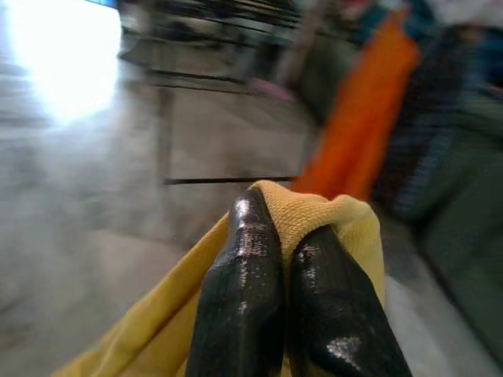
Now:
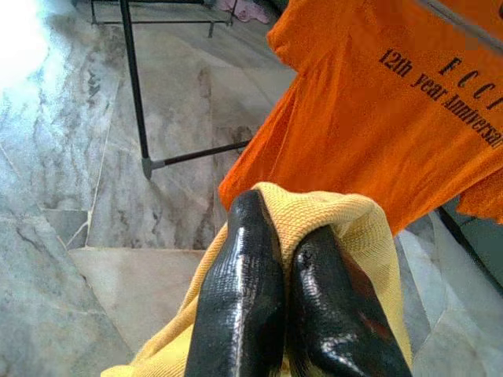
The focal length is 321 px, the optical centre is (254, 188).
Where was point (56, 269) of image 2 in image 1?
[76, 240]
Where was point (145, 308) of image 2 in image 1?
[135, 283]
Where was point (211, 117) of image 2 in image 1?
[226, 159]
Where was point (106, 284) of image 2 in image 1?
[110, 259]
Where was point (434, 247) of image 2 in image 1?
[421, 296]
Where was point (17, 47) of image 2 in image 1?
[95, 96]
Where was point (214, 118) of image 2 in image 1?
[229, 159]
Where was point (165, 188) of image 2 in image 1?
[175, 201]
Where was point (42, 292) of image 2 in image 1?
[60, 253]
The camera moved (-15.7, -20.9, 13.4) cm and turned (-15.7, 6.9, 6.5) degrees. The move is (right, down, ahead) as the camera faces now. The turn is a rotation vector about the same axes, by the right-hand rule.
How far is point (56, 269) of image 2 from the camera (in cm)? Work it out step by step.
In image 1: (76, 240)
Lens distortion: small
With the camera's turn undone = (76, 240) rotated by (15.7, -6.9, -6.5) degrees = (28, 175)
Parallax in y = 175 - 269 = -94 px
Pixels from centre = 175 - 188 = -13 px
Depth = (focal length · move down - pixels from centre · move ahead) / parallax = (321 · (-20.9) - (-13) · 13.4) / (-94) = (-6708.9 - (-174.2)) / (-94) = -6534.7 / (-94) = 69.5 cm
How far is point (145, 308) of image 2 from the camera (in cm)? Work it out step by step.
In image 1: (135, 283)
Lens distortion: small
With the camera's turn undone = (135, 283) rotated by (15.7, -6.9, -6.5) degrees = (103, 210)
Parallax in y = 210 - 308 = -98 px
Pixels from centre = 210 - 188 = 22 px
Depth = (focal length · move down - pixels from centre · move ahead) / parallax = (321 · (-20.9) - 22 · 13.4) / (-98) = (-6708.9 - 294.8) / (-98) = -7003.7 / (-98) = 71.5 cm
